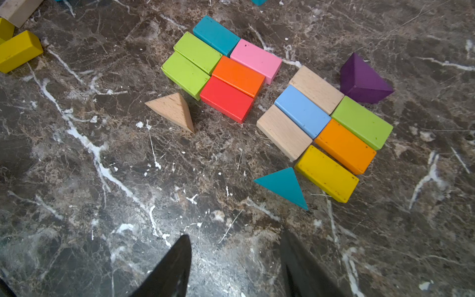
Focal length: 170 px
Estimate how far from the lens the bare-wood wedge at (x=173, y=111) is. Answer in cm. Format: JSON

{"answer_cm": 18.3}

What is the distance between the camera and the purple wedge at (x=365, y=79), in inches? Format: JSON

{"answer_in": 7.1}

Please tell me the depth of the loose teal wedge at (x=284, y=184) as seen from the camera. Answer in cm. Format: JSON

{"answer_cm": 16.2}

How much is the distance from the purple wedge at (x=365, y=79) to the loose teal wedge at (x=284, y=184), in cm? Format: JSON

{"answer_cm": 13.9}

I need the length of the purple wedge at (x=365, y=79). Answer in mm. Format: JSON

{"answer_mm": 57}

